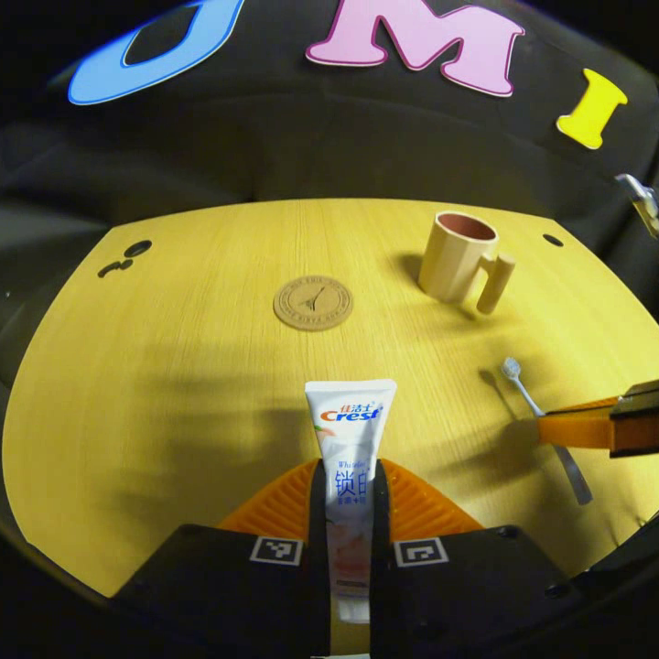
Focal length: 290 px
(1) What distance separates the toothpaste tube near (349, 458) from the camera?
[1] 7.2 centimeters [2] 13.0 centimeters
Solution: [2]
(2) Would you mind estimating how wide the round coaster near (312, 303) is?
[1] 18.9 centimeters [2] 8.6 centimeters
Solution: [2]
(3) Of the wooden desktop near (180, 384) and the round coaster near (312, 303), which lies nearer to the camera?
[1] the wooden desktop [2] the round coaster
Solution: [1]
(4) What is the depth value of the beige cup near (455, 259)?
[1] 14.3 centimeters [2] 29.1 centimeters
Solution: [2]
